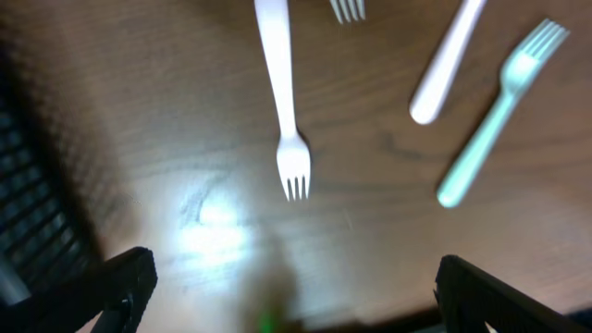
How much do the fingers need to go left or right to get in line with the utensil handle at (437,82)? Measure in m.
0.113 m right.
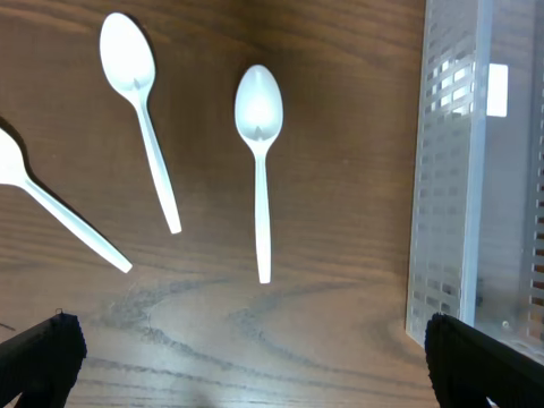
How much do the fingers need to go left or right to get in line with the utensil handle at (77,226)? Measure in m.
0.131 m left.
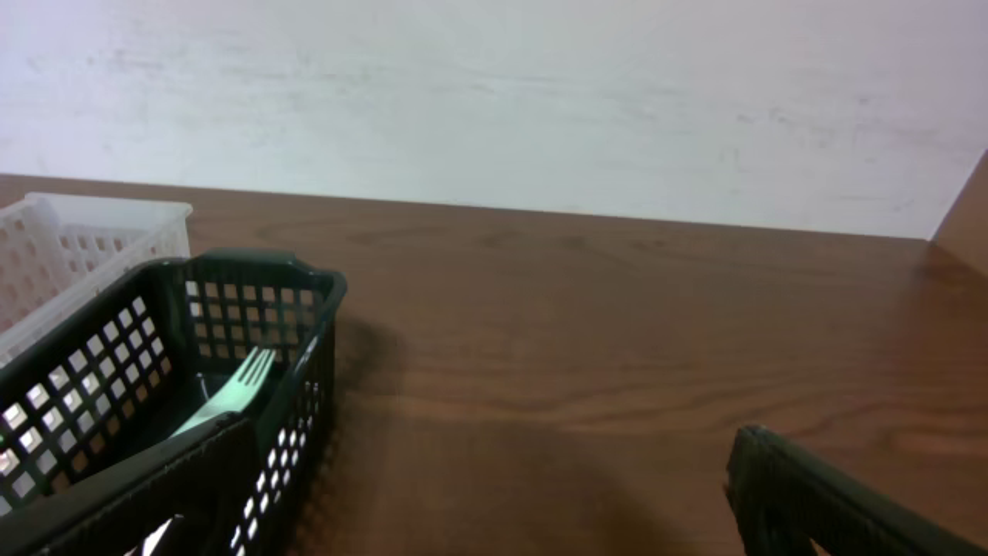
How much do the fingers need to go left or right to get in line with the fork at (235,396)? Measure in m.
0.157 m left.
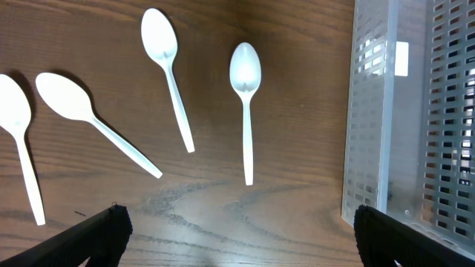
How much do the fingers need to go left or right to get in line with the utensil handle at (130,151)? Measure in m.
0.126 m left.
